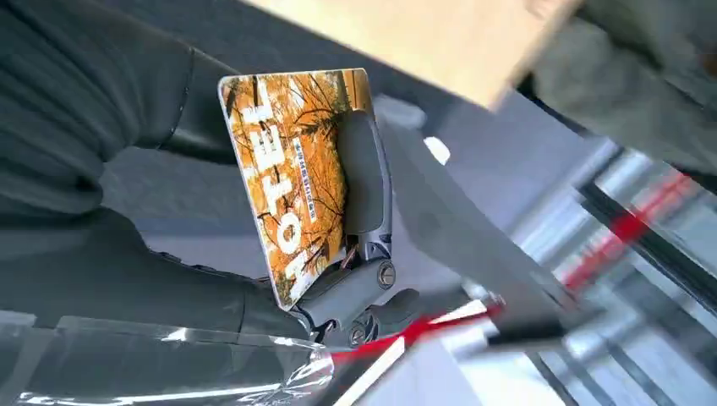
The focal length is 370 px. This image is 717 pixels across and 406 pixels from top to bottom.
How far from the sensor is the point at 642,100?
0.65 m

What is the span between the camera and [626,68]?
0.66 metres

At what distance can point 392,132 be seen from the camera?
1407mm

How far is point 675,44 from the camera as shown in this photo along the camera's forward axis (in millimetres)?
588

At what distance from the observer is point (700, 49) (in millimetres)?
567

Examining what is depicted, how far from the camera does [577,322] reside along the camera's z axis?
2.814 ft

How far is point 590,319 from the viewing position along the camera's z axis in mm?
895

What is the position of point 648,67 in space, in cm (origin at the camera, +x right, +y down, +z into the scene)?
(51.4, -24.6, 64.2)

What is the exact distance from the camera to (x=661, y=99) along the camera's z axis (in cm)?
63.4

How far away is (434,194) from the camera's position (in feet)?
4.28
